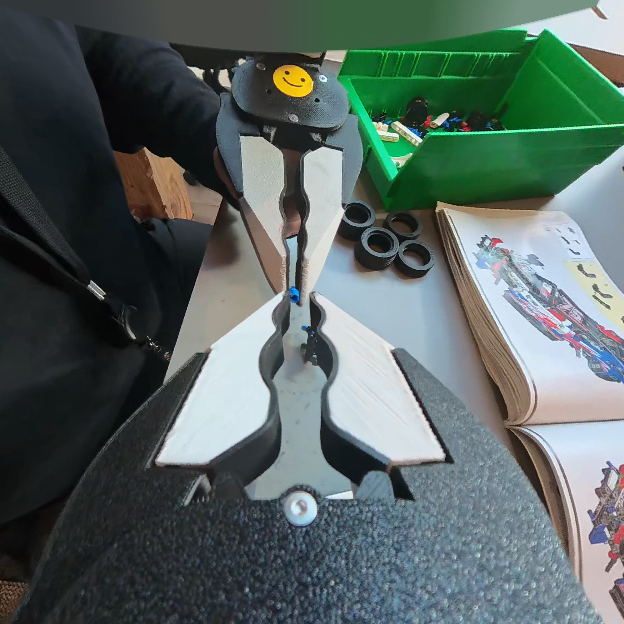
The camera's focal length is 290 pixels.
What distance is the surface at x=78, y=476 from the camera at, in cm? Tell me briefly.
Maybe 22.9 centimetres.
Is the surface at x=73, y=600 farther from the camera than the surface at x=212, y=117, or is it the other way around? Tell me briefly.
I'd go with the surface at x=212, y=117.
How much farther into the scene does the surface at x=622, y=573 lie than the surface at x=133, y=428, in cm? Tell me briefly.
Roughly 13.6 centimetres farther from the camera.
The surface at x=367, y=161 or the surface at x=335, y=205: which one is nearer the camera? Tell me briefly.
The surface at x=335, y=205, it seems.
